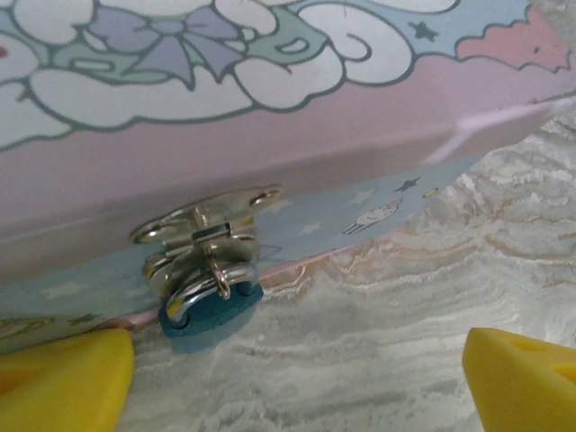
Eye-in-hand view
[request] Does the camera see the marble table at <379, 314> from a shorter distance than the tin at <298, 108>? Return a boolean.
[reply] false
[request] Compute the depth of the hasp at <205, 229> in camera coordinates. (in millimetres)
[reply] It's roughly 63 mm from the lens.
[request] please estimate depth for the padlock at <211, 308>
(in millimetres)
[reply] About 83 mm.
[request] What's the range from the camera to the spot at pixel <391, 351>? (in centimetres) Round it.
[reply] 12 cm.
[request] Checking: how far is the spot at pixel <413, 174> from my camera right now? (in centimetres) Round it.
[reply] Estimated at 8 cm.
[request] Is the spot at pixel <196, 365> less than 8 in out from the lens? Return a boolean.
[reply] true
